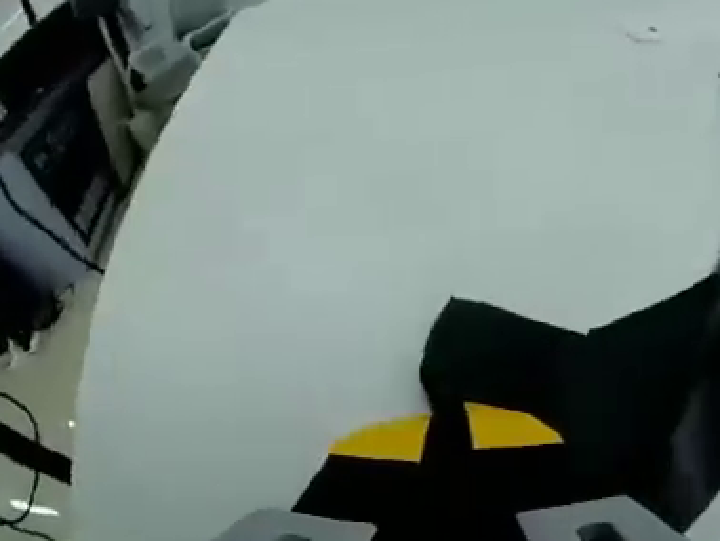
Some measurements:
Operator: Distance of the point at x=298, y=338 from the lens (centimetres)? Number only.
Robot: 16.6
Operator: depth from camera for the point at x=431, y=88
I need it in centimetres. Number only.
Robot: 26.1
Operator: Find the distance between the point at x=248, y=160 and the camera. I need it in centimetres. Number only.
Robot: 26.6
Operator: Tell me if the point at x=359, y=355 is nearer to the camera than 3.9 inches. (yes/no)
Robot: no
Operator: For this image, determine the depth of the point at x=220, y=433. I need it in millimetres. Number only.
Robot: 149
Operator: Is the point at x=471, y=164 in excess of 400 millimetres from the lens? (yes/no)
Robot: no
